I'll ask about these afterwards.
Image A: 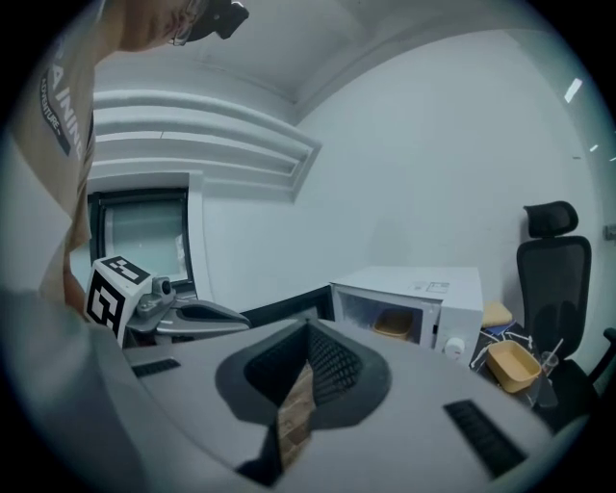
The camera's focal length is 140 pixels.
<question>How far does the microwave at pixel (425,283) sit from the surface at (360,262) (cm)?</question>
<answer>71.1cm</answer>
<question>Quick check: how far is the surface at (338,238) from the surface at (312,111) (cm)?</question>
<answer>139.8cm</answer>
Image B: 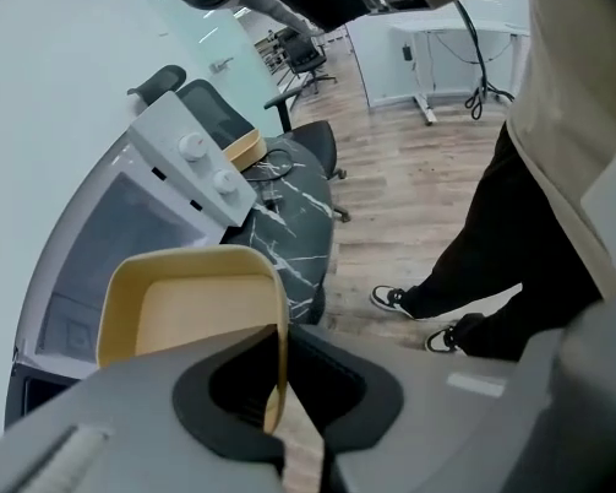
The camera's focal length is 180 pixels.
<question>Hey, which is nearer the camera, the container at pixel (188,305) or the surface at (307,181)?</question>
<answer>the container at pixel (188,305)</answer>
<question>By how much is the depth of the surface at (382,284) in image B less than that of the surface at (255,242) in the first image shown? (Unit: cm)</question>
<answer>35.6cm</answer>
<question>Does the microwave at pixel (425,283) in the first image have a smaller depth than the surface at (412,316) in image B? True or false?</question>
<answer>true</answer>
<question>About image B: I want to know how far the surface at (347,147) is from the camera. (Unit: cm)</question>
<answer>137.8cm</answer>
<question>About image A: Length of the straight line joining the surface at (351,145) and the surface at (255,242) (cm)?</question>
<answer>111.1cm</answer>
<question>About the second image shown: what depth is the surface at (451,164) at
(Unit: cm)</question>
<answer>100.8cm</answer>
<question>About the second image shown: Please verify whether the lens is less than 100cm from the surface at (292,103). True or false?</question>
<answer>false</answer>
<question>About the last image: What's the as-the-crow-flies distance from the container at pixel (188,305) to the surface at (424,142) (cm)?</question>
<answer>162.2cm</answer>
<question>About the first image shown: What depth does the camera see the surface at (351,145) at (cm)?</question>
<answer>96.7cm</answer>
